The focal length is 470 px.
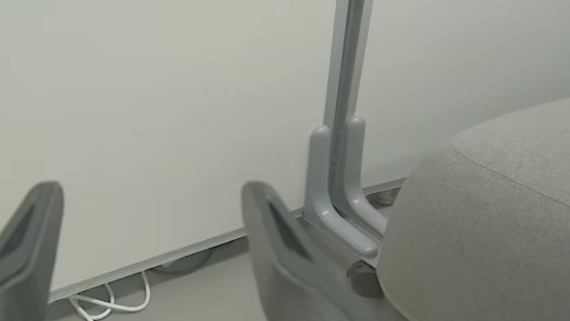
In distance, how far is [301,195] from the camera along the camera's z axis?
2.995ft

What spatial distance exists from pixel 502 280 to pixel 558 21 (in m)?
0.833

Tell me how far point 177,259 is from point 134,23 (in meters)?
0.469

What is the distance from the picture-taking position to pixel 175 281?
2.722ft

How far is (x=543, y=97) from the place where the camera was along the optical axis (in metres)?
1.253

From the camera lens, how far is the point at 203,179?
75.9 centimetres

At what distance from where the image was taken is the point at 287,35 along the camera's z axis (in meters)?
0.741

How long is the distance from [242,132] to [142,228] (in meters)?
0.224

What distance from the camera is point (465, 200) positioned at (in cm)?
56.7

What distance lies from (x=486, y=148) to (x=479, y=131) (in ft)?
0.163

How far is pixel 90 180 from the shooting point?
2.079 ft

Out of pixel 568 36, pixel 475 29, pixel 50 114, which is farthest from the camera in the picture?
pixel 568 36

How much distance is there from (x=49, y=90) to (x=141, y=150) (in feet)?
0.539

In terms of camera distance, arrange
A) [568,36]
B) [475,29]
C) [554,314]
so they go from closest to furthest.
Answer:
1. [554,314]
2. [475,29]
3. [568,36]

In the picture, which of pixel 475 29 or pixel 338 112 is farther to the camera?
pixel 475 29

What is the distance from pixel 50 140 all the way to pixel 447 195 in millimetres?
488

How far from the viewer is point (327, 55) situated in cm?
80.7

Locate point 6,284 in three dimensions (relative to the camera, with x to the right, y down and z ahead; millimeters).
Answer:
(-45, 20, 68)

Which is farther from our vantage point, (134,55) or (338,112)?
(338,112)

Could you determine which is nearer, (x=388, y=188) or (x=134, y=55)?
(x=134, y=55)

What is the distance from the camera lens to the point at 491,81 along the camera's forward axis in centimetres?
110.5

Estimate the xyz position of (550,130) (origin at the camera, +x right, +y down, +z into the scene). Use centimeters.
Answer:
(28.8, -3.3, 59.9)

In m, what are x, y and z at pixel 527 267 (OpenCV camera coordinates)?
(0.225, 0.102, 0.509)
